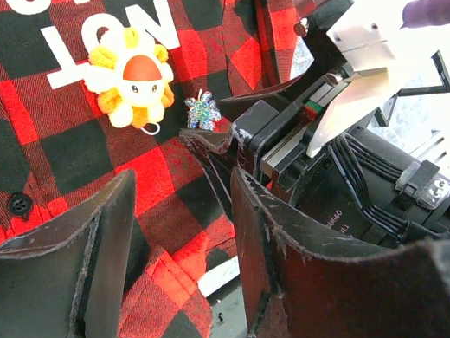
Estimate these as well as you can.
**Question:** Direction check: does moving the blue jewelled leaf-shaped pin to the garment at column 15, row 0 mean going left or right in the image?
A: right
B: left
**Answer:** B

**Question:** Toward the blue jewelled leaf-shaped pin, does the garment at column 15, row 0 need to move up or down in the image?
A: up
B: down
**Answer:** B

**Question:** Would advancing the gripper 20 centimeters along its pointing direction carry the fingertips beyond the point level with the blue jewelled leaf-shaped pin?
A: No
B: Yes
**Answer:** B

